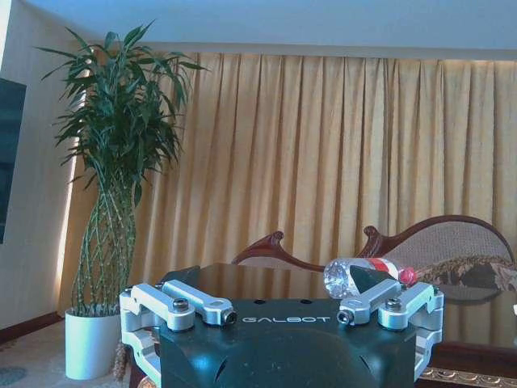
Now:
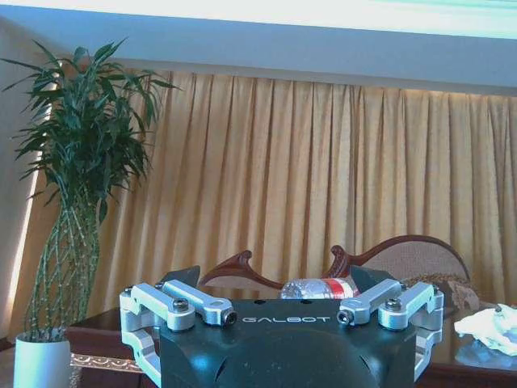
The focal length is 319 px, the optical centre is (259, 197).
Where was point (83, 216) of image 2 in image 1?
[120, 199]
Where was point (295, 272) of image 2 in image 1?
[326, 253]
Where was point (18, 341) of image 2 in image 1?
[67, 315]
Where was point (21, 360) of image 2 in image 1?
[71, 333]
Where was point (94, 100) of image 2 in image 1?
[126, 85]
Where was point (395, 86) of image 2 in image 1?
[432, 57]
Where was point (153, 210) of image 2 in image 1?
[184, 192]
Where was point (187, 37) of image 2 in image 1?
[214, 16]
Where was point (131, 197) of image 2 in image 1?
[163, 180]
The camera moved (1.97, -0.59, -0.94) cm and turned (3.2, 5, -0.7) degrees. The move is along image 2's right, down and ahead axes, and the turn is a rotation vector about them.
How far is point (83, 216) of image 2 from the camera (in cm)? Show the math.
Match in image 1: (120, 199)
Lens distortion: small
Without the rotation = (120, 199) rotated by (-3.2, -5, 0.7) degrees = (85, 215)
Disparity in x = 85 - 83 = 2 px, too small to triangulate
Depth by eye ~ 184.4 cm
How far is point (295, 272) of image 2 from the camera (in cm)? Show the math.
Match in image 1: (326, 253)
Lens distortion: small
Without the rotation = (326, 253) rotated by (-3.2, -5, 0.7) degrees = (297, 271)
Disparity in x = 297 - 295 = 2 px, too small to triangulate
Depth by eye ~ 243.2 cm
